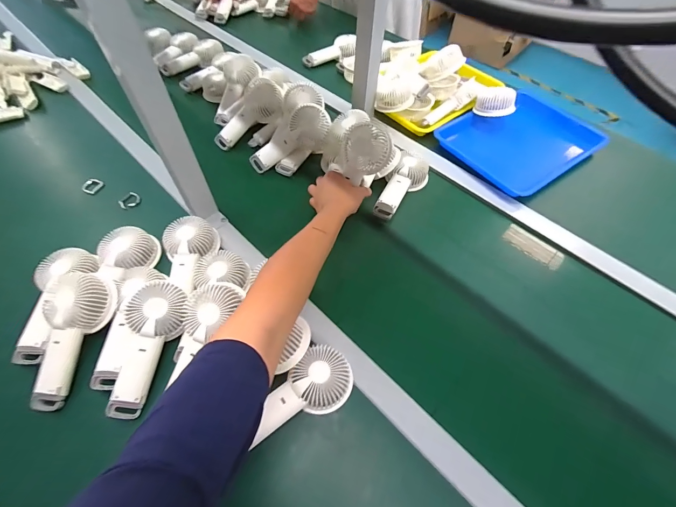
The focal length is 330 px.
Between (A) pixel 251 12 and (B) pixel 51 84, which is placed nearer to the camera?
(B) pixel 51 84

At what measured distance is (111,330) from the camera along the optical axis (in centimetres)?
45.5

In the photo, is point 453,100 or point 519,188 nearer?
point 519,188

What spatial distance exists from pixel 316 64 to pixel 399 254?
662 millimetres

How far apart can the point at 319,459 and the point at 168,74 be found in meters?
0.994

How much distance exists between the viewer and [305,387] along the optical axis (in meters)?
0.415

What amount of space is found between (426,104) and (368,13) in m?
0.236

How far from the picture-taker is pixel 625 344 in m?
0.537

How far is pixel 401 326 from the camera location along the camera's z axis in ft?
1.791

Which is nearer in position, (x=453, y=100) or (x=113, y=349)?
(x=113, y=349)

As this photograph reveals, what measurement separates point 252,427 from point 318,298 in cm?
27.0

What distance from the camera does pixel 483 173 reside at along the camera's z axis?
0.704m

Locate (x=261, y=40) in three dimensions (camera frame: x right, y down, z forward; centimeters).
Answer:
(-26.2, -73.2, 113.9)

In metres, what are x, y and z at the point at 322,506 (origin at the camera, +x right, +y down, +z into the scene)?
(-0.018, 0.298, 0.375)

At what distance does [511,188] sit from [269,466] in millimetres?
651

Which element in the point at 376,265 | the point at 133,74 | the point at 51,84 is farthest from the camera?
the point at 51,84

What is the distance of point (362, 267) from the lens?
0.557m

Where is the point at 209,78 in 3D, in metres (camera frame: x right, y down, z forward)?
(-0.325, -0.444, 0.837)

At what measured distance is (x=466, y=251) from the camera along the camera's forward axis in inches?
25.30

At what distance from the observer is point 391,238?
23.12 inches

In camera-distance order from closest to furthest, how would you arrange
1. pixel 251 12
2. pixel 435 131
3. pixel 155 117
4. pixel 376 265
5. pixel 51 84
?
1. pixel 155 117
2. pixel 376 265
3. pixel 435 131
4. pixel 51 84
5. pixel 251 12

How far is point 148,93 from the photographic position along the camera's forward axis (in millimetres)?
419

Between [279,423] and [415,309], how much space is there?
27.6 centimetres
